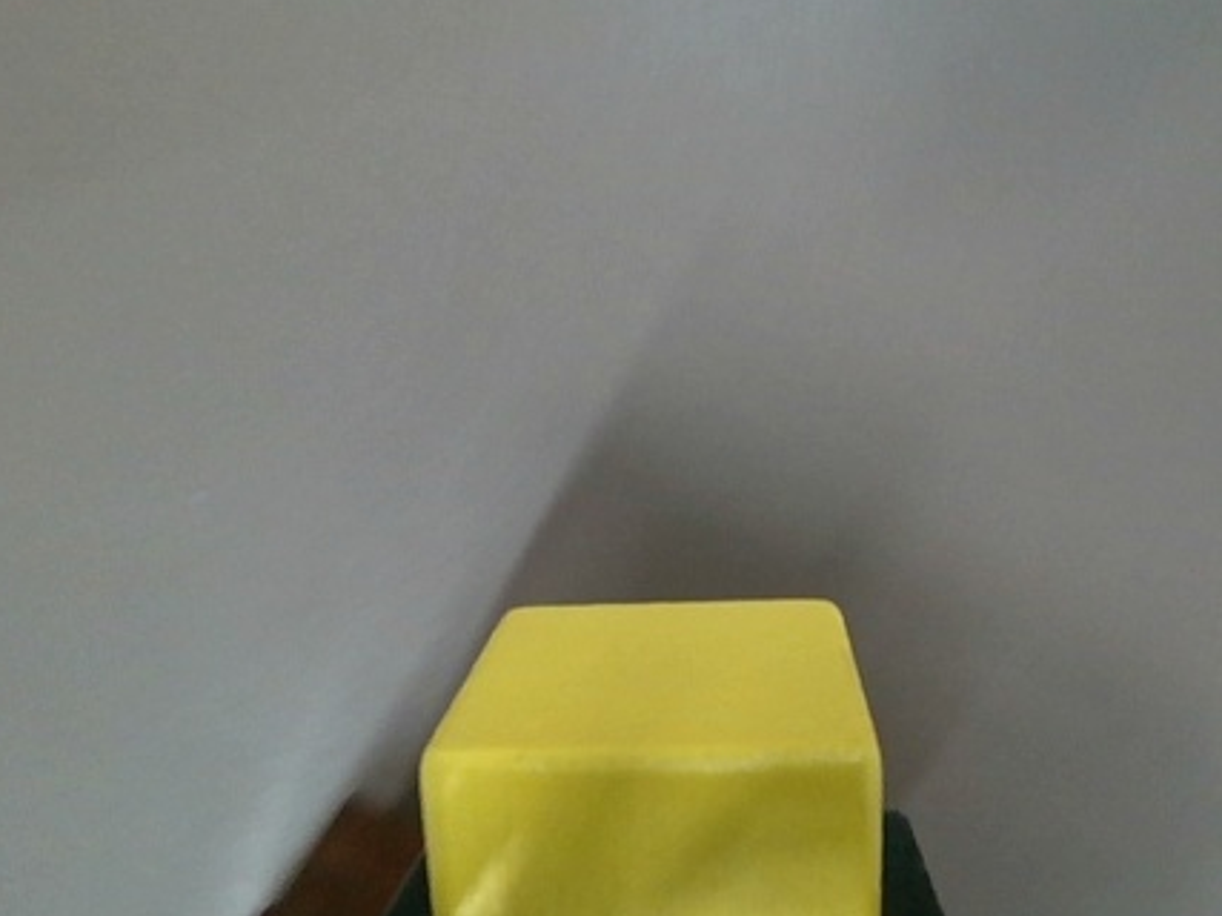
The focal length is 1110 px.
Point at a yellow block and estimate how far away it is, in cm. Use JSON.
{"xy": [656, 774], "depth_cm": 11.9}
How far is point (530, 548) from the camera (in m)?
0.39
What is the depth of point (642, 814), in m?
0.12
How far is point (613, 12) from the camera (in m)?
0.35
